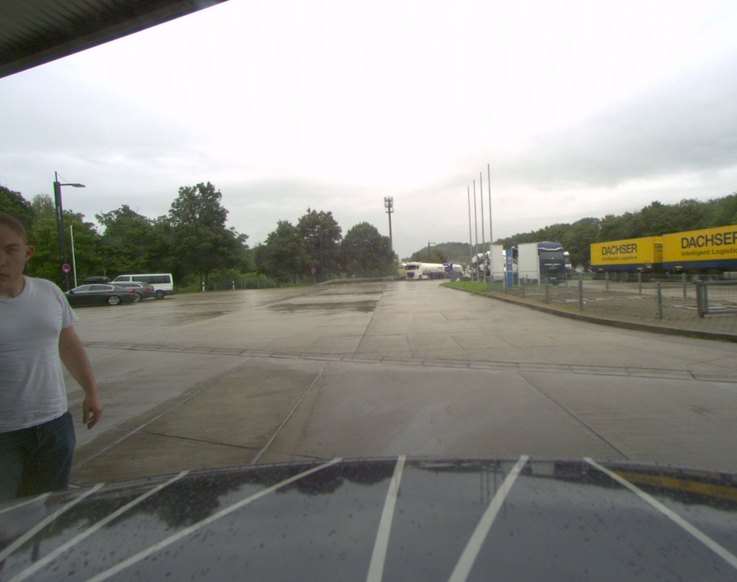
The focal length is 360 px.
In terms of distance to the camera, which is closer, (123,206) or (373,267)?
(373,267)

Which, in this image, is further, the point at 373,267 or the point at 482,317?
the point at 373,267

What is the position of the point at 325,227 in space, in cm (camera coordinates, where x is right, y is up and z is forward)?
(-666, 1024, 5913)

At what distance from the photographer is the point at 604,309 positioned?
11266mm

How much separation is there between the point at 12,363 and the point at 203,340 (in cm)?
885

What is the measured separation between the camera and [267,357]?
7571 millimetres

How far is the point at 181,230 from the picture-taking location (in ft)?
139

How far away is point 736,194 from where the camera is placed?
3722 cm

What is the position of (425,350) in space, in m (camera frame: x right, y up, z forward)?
(1.23, -1.22, 7.53)

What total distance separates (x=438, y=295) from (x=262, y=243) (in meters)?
42.7

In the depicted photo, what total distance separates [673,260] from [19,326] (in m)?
35.4

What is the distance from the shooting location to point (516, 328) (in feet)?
31.9

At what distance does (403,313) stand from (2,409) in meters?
12.9

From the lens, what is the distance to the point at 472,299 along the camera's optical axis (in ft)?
62.1

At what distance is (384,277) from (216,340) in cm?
5660

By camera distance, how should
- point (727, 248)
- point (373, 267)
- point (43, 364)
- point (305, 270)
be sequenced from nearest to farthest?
point (43, 364), point (727, 248), point (305, 270), point (373, 267)

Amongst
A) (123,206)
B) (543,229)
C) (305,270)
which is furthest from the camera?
(123,206)

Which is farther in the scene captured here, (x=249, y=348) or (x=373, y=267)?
(x=373, y=267)

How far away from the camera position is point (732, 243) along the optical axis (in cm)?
2165

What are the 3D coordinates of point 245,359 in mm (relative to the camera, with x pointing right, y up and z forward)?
(-2372, -1344, 7466)

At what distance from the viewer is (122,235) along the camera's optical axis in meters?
41.9

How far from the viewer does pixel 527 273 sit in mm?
23304

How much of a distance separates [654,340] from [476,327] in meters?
4.20
